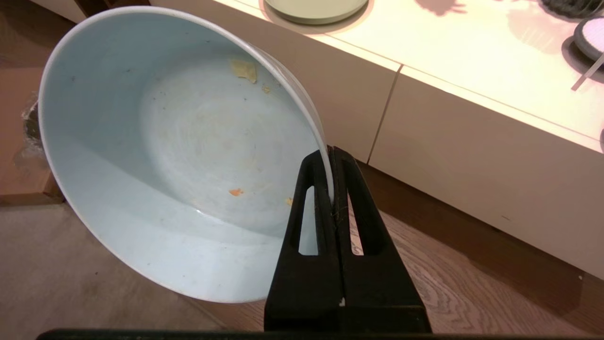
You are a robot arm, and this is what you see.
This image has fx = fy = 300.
How far from the camera would you say the spot at pixel (455, 100) is? 0.438 metres.
Straight-line distance, the spot at pixel (452, 271) to the spot at pixel (465, 24)? 0.529 metres.
In this picture, how far from the camera is the spot at pixel (519, 29)? 0.487 metres.
what is distance of the spot at pixel (541, 269) to the camera 0.705 metres.
